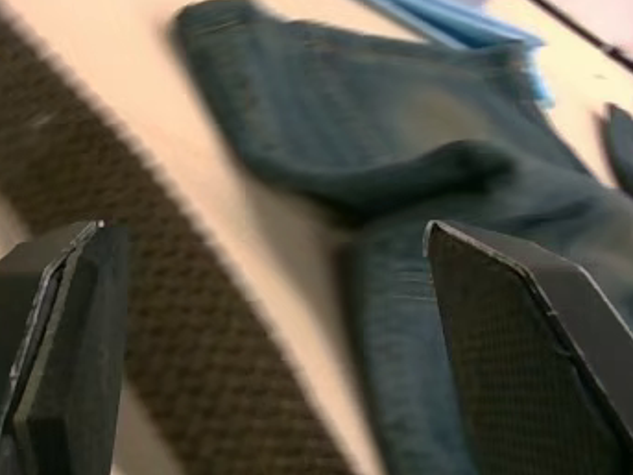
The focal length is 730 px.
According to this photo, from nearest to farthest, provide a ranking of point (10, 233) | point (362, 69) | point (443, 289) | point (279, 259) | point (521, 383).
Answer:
1. point (521, 383)
2. point (443, 289)
3. point (10, 233)
4. point (279, 259)
5. point (362, 69)

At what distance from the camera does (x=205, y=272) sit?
0.523 feet

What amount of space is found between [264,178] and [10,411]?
0.576ft

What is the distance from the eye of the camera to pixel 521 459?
77 millimetres

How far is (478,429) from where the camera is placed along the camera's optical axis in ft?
0.29

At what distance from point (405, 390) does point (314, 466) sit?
4.7cm

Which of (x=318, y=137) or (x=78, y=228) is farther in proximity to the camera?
(x=318, y=137)

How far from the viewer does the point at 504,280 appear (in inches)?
3.17

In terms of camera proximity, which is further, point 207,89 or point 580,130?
point 580,130

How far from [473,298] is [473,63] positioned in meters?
0.33

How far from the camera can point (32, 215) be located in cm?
16.0

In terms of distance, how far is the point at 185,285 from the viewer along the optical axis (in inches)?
6.22

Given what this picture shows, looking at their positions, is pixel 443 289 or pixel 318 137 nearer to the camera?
pixel 443 289

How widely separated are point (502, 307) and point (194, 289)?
0.09 metres

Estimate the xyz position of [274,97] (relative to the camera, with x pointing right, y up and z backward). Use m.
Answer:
(-0.015, 0.049, -0.252)

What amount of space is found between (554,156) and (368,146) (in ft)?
0.55

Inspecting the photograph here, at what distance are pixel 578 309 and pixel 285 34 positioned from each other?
22.8 centimetres

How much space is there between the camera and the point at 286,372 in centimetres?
15.6

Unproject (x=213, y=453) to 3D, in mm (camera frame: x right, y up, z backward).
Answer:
(-21, -44, -150)

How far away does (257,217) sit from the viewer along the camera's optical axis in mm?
219

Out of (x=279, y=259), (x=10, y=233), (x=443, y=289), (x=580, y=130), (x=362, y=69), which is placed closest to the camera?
(x=443, y=289)

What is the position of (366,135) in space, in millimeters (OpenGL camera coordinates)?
(18, 38, -276)

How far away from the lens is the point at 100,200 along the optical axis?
0.16m
